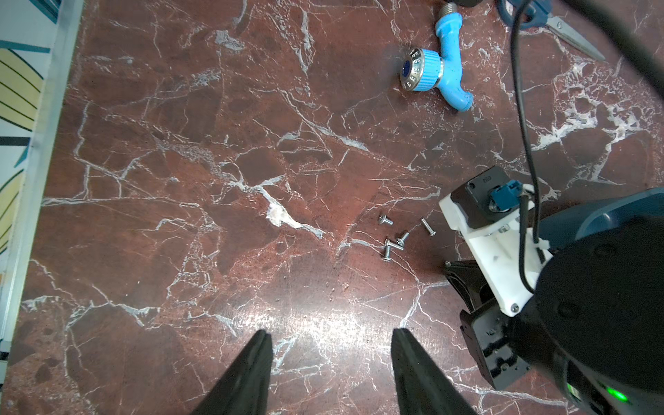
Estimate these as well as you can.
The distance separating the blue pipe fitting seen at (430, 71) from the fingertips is 25.5 centimetres.
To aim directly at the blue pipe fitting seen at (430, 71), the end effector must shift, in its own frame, up.
